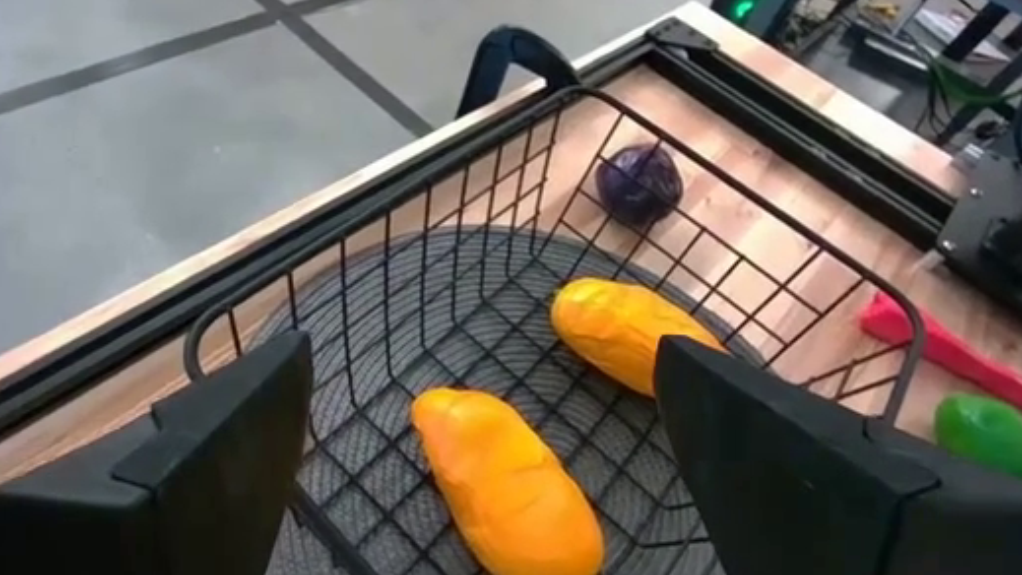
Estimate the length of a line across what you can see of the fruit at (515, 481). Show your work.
Actual span ≈ 5.6 cm
Edges: (455, 521), (556, 456)
Span in the image = √((556 − 455)² + (521 − 456)²) = 120 px
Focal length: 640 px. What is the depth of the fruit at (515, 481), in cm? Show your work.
Depth = focal length × actual span / span in the image = 640 × 5.6 / 120 = 29.9 cm
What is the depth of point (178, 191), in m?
1.507
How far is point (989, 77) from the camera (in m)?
2.156
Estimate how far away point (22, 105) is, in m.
1.592
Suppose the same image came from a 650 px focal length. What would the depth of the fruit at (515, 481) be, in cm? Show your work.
Depth = focal length × actual span / span in the image = 650 × 5.6 / 120 = 30.3 cm
